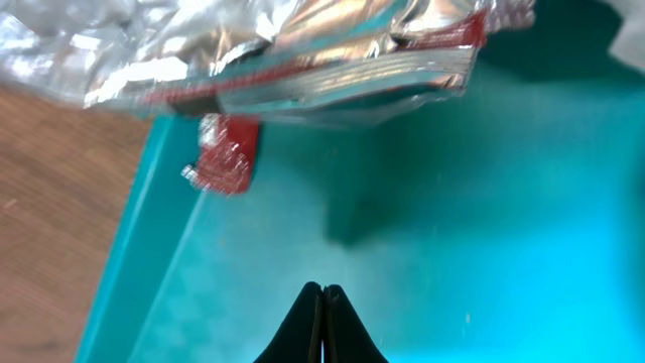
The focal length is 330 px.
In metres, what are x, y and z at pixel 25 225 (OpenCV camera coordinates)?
(-0.122, 0.018, 0.133)

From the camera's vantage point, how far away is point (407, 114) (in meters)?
0.090

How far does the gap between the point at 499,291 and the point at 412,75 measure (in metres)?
0.079

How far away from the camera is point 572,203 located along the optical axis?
9.1 cm

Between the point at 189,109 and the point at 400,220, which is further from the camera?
the point at 400,220

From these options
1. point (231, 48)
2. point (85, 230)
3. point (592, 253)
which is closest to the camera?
point (231, 48)

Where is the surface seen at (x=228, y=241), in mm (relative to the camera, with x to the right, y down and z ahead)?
(-34, 21, 115)

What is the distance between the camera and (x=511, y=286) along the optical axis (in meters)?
0.104

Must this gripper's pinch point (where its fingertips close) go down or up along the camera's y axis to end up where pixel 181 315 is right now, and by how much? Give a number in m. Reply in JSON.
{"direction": "down", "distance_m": 0.020}

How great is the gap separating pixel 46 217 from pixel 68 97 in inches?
2.29

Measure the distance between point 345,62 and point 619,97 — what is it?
0.071 meters

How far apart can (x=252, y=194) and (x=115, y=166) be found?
5.3cm

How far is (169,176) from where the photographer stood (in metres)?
0.100

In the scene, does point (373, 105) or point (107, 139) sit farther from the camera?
point (107, 139)

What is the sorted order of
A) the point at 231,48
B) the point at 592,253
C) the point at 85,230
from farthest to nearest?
the point at 85,230 > the point at 592,253 > the point at 231,48

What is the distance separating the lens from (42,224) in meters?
0.131

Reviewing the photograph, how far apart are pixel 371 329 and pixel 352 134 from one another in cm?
7.2

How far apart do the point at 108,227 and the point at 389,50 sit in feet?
0.404

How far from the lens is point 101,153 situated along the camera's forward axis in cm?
11.5

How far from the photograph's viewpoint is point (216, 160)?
0.097 m

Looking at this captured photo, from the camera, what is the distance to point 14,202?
0.423ft

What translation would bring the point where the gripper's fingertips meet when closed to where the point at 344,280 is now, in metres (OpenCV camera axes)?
(0.008, 0.000, 0.018)

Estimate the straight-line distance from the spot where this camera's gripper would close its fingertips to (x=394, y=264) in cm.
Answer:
2.8

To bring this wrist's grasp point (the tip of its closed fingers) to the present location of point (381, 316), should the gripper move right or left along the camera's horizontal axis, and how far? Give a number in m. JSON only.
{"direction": "right", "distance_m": 0.022}

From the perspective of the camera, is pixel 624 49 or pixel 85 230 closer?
pixel 624 49

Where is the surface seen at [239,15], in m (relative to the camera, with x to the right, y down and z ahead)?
(-0.020, -0.041, 0.079)

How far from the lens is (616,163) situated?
0.086 m
